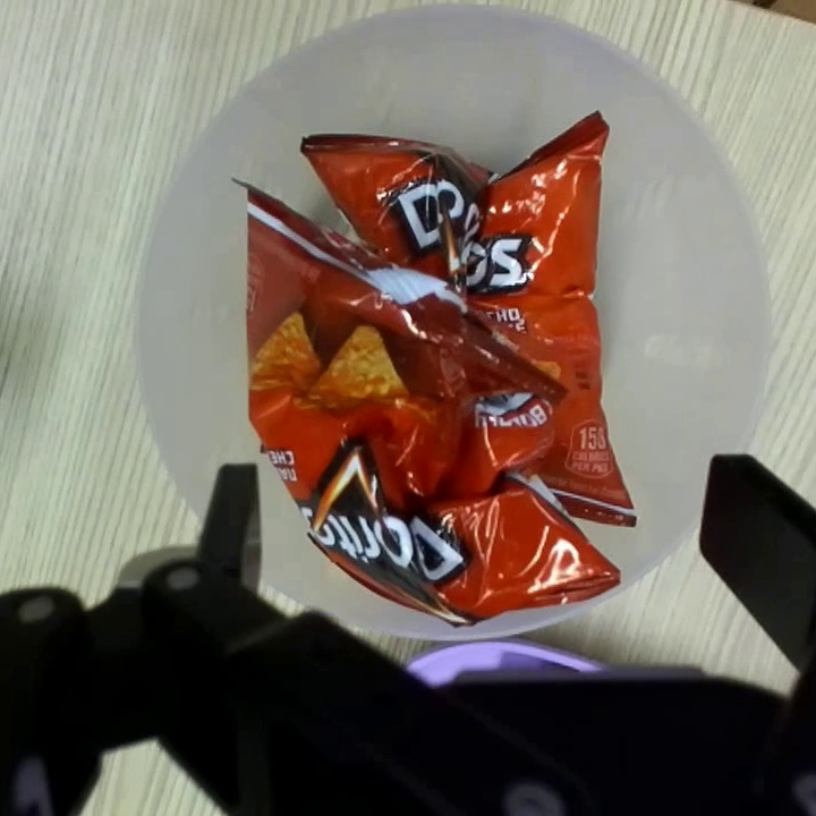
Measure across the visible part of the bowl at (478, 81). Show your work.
Real span ≈ 20.8 cm
Edge pixels: (137, 323), (768, 323)
Span in pixels = 768 − 137 = 631 px
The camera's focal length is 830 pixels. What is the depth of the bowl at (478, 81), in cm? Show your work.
Distance from the camera = focal length × real span ÷ span in pixels = 830 × 20.8 ÷ 631 = 27.4 cm
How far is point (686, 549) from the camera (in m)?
0.357
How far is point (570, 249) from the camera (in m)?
0.297
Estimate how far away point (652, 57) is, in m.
0.334
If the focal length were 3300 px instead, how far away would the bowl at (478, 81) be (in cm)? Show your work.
Distance from the camera = focal length × real span ÷ span in pixels = 3300 × 20.8 ÷ 631 = 108.8 cm
